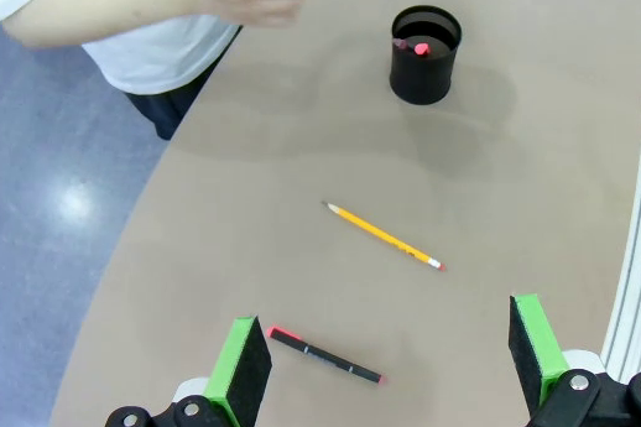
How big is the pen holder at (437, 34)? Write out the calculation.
Real size ≈ 12.6 cm
Edge pixels: (424, 104), (427, 5)
Size in the image = √((427 − 424)² + (104 − 5)²) = 99 px
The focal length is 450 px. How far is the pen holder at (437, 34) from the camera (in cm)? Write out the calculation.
Distance from the camera = focal length × real size ÷ size in the image = 450 × 12.6 ÷ 99 = 57.3 cm
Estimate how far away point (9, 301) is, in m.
1.368
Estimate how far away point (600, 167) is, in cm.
54.4
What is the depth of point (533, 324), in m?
0.117
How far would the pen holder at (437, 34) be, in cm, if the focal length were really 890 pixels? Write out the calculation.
Distance from the camera = focal length × real size ÷ size in the image = 890 × 12.6 ÷ 99 = 113.3 cm
